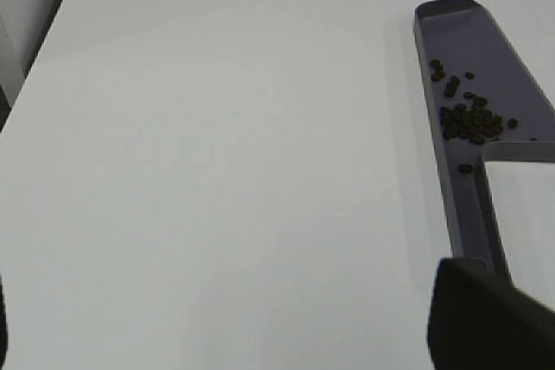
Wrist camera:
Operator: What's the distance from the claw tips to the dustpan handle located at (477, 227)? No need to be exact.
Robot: 36 cm away.
